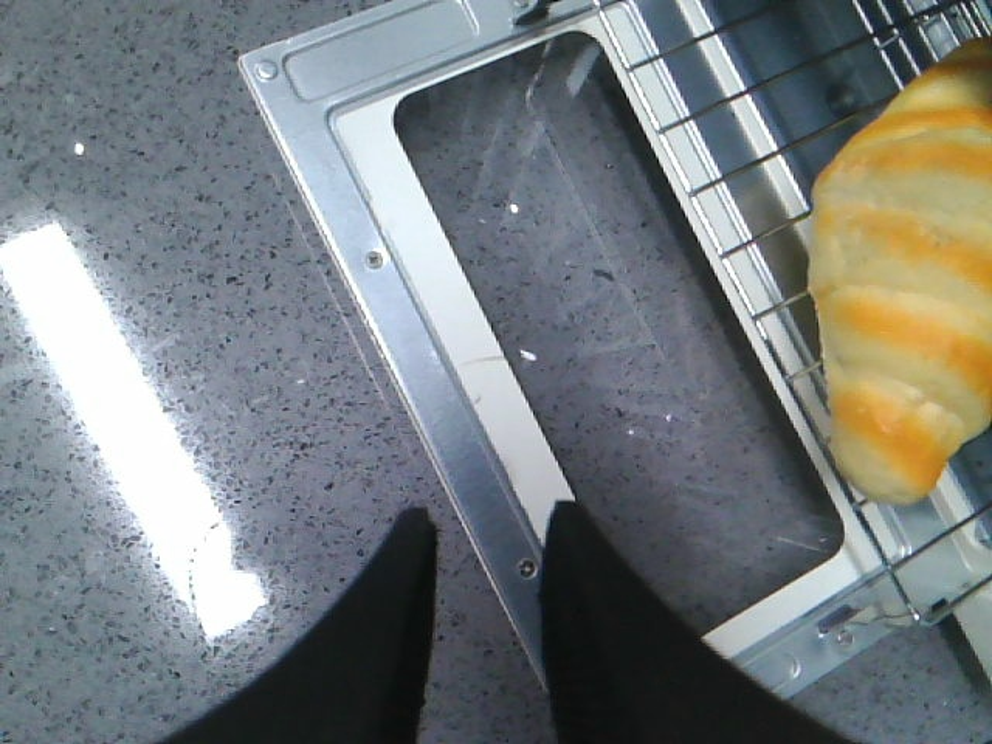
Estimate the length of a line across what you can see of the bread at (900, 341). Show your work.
Physical size ≈ 12.9 cm
Edges: (900, 93), (900, 502)
Size in the image = 502 - 93 = 409 px
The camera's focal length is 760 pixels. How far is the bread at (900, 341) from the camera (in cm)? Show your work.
Distance = focal length × physical size / size in the image = 760 × 12.9 / 409 = 24.0 cm
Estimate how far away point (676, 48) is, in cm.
29.6
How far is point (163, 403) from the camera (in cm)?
27.5
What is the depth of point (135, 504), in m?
0.268
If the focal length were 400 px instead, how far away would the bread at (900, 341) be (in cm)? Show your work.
Distance = focal length × physical size / size in the image = 400 × 12.9 / 409 = 12.6 cm
